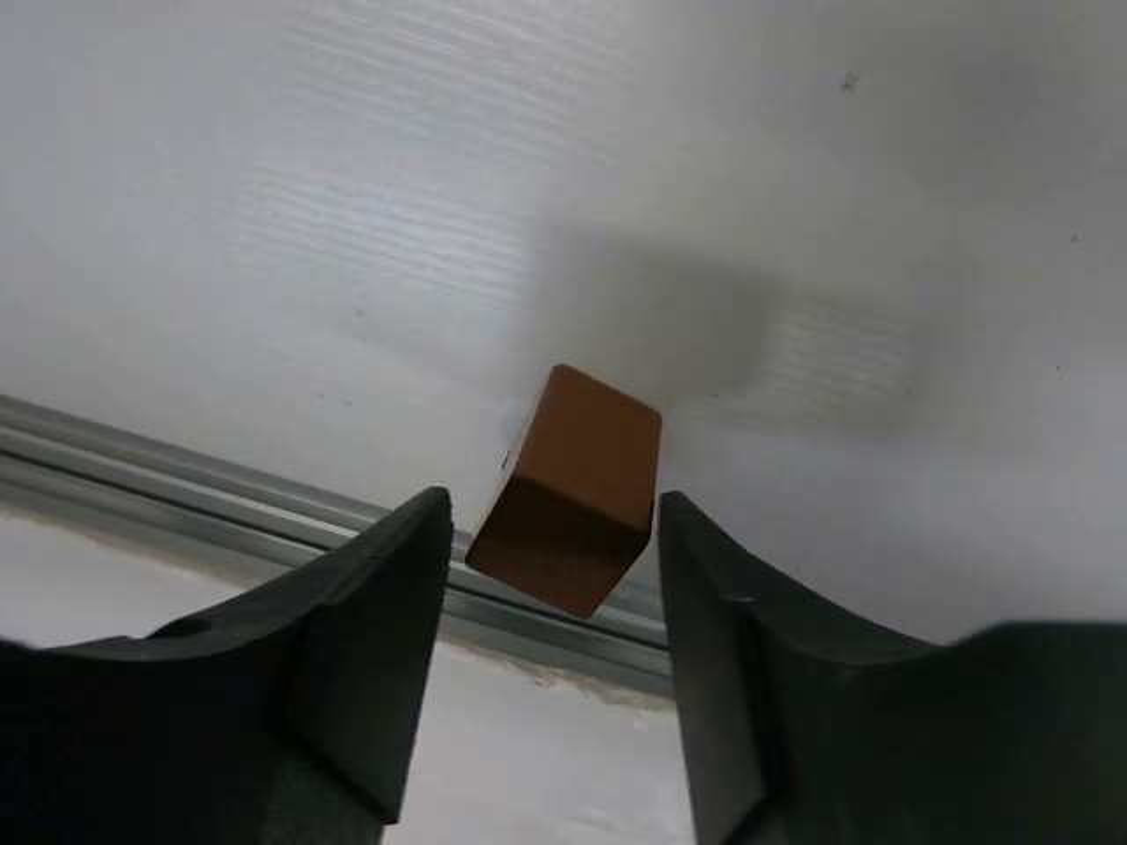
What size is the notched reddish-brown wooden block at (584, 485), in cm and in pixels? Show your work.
Actual size ≈ 5.0 cm
Edges: (533, 596), (626, 397)
Size in the image = sqrt((626 - 533)^2 + (596 - 397)^2) = 220 px
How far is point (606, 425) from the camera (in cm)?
15.5
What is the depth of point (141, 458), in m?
0.204
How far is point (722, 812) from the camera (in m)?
0.079
